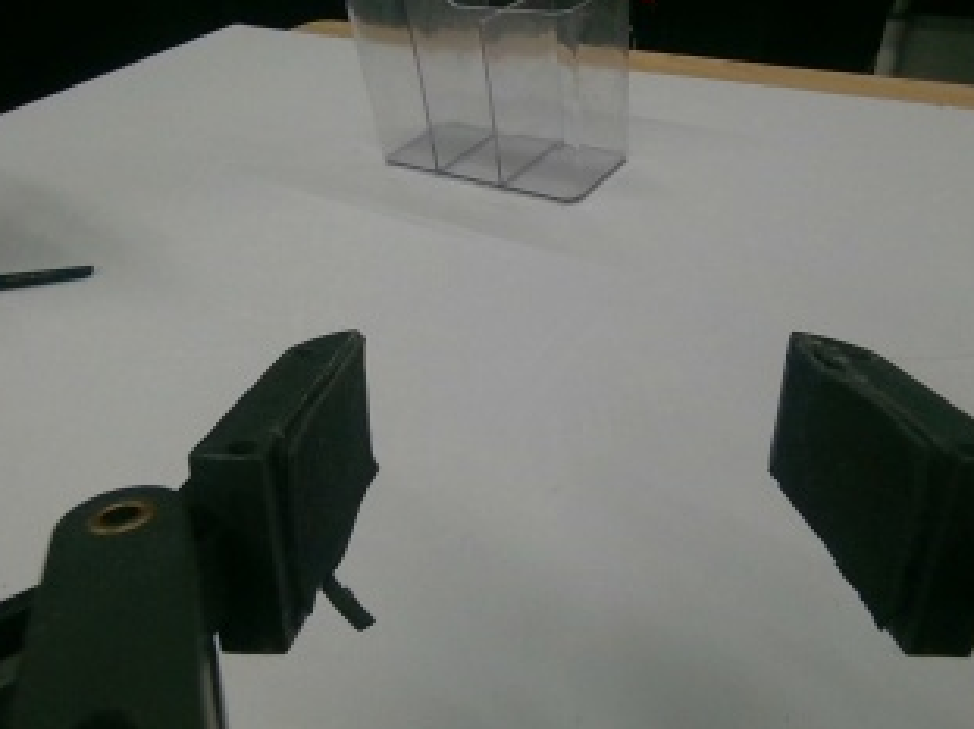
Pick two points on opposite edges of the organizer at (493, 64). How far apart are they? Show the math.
True size ≈ 13.1 cm
Edge pixels: (371, 93), (624, 93)
Size in pixels = 624 - 371 = 253 px
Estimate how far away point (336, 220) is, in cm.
34.0
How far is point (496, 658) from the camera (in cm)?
16.5
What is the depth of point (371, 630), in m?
0.173
